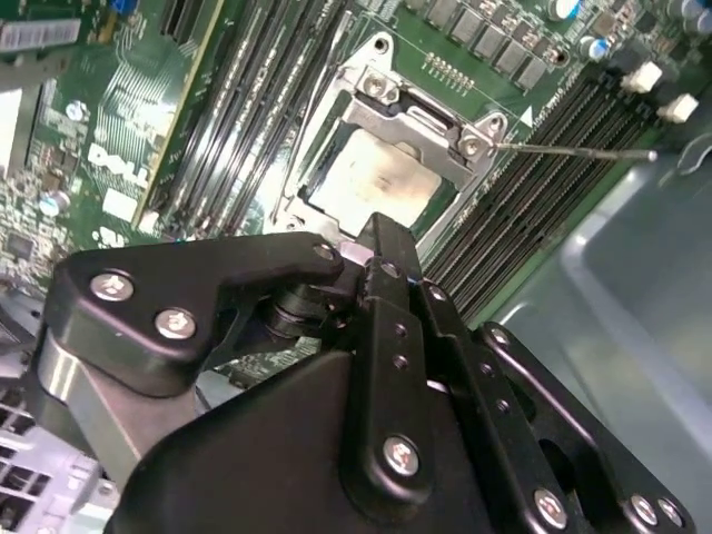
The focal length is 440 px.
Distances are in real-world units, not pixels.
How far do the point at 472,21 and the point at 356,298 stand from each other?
113 millimetres

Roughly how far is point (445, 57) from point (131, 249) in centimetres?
14.0

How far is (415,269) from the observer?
14.4 centimetres

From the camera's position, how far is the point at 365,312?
0.100 metres

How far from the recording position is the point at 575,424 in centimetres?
10.1

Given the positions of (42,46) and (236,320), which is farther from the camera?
(42,46)

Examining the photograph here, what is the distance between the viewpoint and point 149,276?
3.07 inches

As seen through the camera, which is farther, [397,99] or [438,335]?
[397,99]

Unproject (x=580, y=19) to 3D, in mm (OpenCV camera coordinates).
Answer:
(85, -92, 163)

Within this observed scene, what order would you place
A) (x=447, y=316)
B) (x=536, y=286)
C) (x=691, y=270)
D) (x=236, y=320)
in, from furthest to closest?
(x=536, y=286) → (x=691, y=270) → (x=447, y=316) → (x=236, y=320)

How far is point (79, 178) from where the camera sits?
194mm

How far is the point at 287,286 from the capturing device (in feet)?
0.354

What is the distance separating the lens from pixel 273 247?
107 mm

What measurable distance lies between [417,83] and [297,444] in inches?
5.91

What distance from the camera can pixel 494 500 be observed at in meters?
0.071

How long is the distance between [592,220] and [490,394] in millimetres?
148

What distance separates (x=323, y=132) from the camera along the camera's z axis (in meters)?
0.182

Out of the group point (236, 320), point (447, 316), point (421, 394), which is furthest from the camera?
point (447, 316)

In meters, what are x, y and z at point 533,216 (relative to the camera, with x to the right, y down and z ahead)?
(0.082, -0.022, 0.202)

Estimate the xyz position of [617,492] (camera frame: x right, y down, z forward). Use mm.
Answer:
(51, 44, 84)

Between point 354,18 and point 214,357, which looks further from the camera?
point 354,18

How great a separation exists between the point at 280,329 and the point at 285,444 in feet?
0.156

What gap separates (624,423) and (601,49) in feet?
0.437
